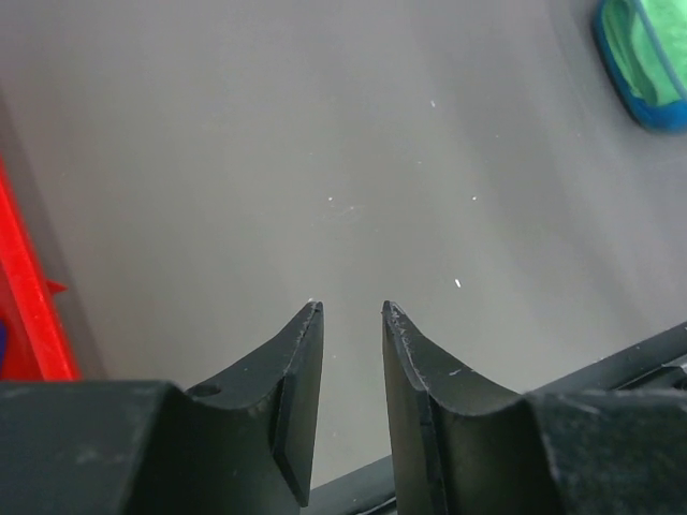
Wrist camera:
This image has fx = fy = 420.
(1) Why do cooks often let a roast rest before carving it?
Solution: Resting helps the meat keep more of its juices when it's cut.
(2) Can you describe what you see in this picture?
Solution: My dark gripper fingers are over a mostly bare grey surface dotted with tiny specks, with part of a red object at the left edge and a green and blue item in the top right corner.
(3) Guess how far the spot at pixel <513, 47> is from the lens. Measure in cm.
Solution: roughly 46.9 cm
(4) quick check: the bin @ <644, 59> or the spot at pixel <139, 19> closer to cam?
Solution: the spot at pixel <139, 19>
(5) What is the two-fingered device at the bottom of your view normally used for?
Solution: It's a gripper, used for grasping and holding objects.
